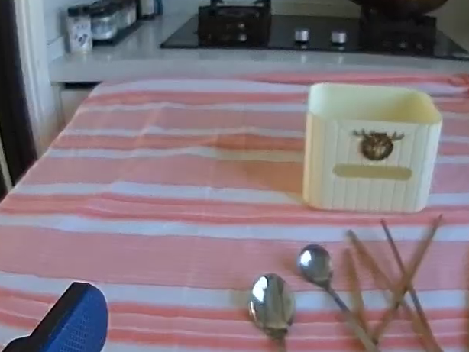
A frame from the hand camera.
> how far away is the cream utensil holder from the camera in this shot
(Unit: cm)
54.1
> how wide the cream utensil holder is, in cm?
15.7
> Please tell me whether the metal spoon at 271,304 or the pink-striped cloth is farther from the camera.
pink-striped cloth
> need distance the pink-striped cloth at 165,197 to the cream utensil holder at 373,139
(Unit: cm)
27.5
